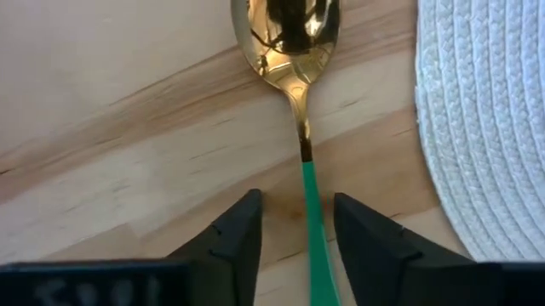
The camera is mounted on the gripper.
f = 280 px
If you compare the gold bowl at (289, 34) and the green handle at (312, 212), the one nearest the gripper jaws is the green handle.
